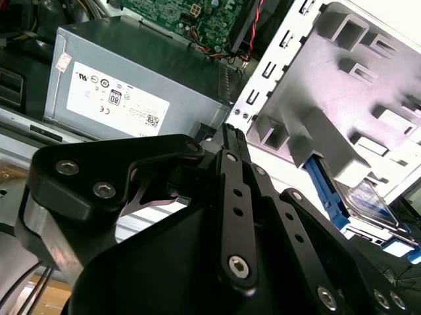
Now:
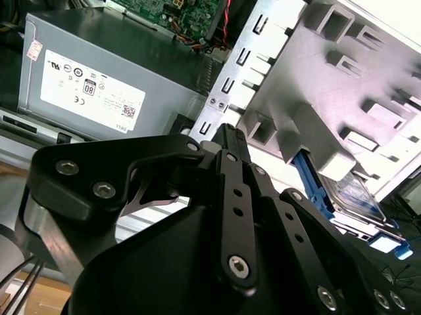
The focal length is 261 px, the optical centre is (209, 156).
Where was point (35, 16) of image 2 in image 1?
[65, 29]
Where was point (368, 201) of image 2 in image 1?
[379, 206]
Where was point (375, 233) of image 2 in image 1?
[388, 237]
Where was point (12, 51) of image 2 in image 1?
[28, 58]
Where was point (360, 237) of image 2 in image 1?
[373, 241]
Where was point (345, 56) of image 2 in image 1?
[358, 64]
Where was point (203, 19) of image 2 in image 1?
[219, 27]
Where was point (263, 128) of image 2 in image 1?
[275, 134]
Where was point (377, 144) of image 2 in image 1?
[387, 149]
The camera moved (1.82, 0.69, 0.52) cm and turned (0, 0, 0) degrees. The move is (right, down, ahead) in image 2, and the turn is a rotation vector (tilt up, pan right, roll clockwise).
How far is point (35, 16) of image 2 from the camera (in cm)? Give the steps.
Match in image 1: (65, 29)
Lens distortion: small
Without the rotation = (65, 29) rotated by (0, 0, 0) degrees = (65, 29)
Shift in x = 65 - 35 = 30 px
Pixels from centre = 65 - 209 = -144 px
Depth = (focal length · move right - pixels from centre · move ahead) / shift = (261 · 1.82 - (-144) · 0.52) / 30 = (475.02 - (-74.88)) / 30 = 549.9 / 30 = 18.3 cm
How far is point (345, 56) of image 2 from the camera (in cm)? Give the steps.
Match in image 1: (358, 64)
Lens distortion: small
Without the rotation = (358, 64) rotated by (0, 0, 0) degrees = (358, 64)
Shift in x = 358 - 345 = 13 px
Pixels from centre = 358 - 209 = 149 px
Depth = (focal length · move right - pixels from centre · move ahead) / shift = (261 · 1.82 - 149 · 0.52) / 13 = (475.02 - 77.48) / 13 = 397.54 / 13 = 30.6 cm
